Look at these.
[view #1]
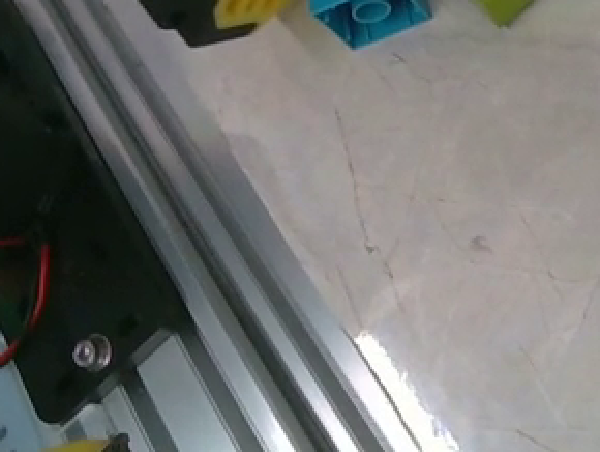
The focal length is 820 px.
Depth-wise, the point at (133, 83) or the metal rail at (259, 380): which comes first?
The metal rail at (259, 380).
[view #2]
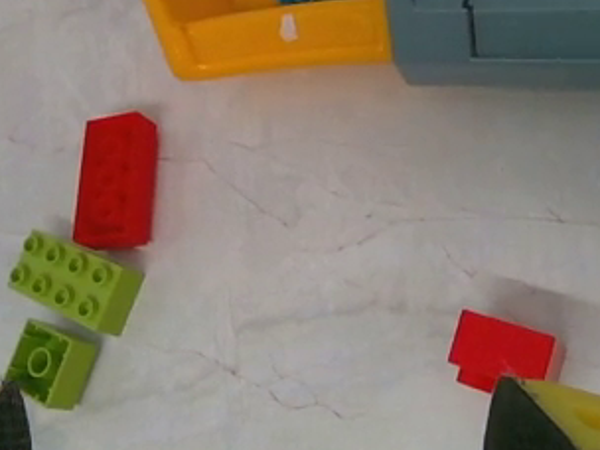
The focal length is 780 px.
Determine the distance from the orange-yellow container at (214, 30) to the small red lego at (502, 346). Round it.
18cm.
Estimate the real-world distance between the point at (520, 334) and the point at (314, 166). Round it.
12cm.
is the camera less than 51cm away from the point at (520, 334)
Yes.
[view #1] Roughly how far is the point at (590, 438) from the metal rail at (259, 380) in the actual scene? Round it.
11cm.
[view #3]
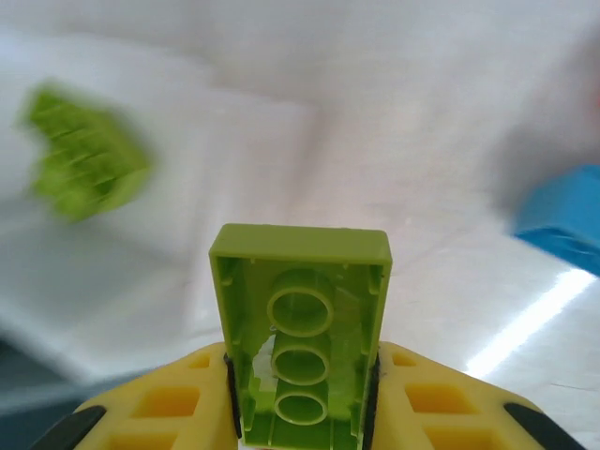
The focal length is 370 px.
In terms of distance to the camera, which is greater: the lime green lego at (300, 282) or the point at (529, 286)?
The point at (529, 286).
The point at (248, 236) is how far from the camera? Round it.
7cm.
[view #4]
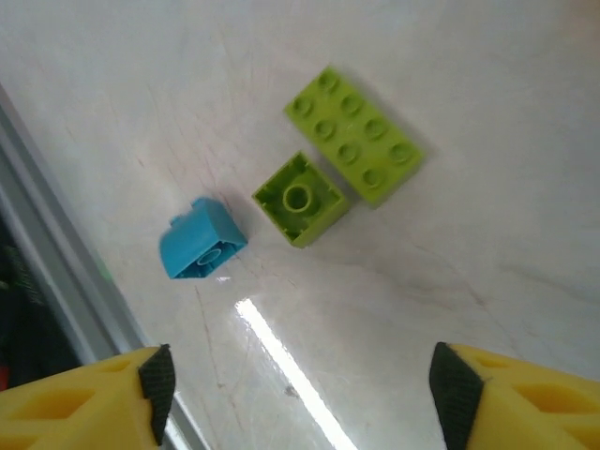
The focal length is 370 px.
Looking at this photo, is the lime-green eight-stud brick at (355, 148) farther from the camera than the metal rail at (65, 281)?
No.
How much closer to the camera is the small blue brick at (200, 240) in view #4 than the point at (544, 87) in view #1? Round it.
8cm.
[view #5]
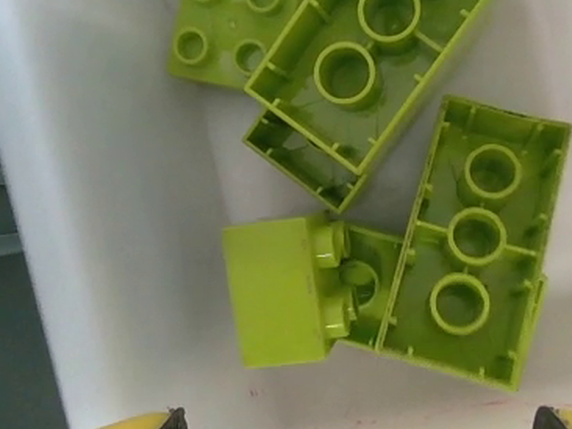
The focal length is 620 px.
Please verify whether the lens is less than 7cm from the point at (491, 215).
No.
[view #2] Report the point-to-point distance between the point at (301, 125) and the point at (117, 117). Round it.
9cm.
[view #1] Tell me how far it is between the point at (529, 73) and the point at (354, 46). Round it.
6cm.
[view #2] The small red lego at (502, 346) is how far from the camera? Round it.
27cm.
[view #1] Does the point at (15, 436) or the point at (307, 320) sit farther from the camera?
The point at (15, 436).
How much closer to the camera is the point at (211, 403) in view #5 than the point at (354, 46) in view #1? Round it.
14cm.
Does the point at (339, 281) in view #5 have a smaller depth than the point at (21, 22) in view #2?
Yes.
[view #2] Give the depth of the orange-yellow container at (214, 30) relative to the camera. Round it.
34cm.
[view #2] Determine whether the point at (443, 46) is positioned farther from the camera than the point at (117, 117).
No.
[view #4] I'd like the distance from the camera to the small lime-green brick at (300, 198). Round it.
17cm.
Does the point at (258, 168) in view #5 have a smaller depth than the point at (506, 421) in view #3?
No.
